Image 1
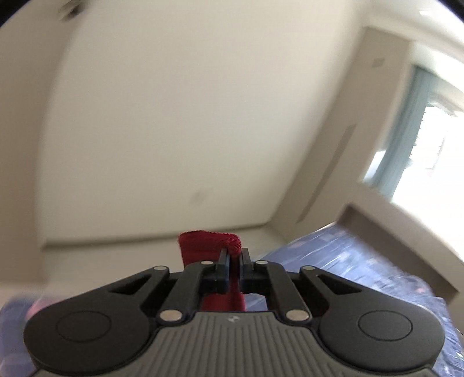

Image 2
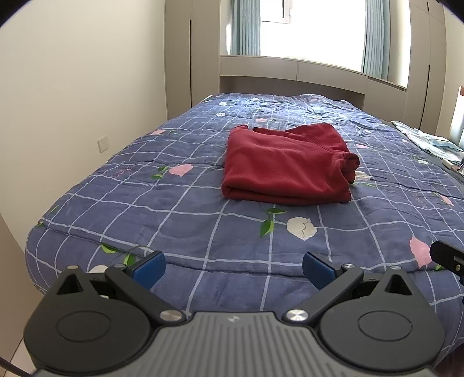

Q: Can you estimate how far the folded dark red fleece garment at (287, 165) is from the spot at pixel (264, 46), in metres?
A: 2.20 m
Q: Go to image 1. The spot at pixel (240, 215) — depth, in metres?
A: 1.68 m
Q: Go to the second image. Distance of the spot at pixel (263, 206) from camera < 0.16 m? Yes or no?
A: No
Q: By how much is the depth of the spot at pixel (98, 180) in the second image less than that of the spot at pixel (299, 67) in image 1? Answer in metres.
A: 0.82 m
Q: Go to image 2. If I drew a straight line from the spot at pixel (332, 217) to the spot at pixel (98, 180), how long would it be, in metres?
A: 0.40 m
